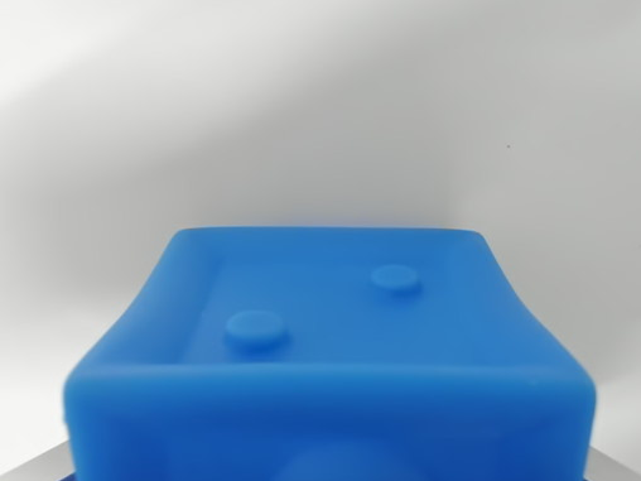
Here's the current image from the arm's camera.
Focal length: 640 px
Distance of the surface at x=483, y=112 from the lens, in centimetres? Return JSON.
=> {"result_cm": 11.1}
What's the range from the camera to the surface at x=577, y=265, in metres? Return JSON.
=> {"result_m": 0.120}
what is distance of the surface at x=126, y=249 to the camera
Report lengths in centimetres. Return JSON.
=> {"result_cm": 12.2}
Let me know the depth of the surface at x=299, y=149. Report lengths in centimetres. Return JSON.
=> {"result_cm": 11.5}
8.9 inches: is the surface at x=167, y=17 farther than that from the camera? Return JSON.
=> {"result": false}
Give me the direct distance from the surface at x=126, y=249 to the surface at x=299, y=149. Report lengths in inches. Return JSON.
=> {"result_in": 1.5}
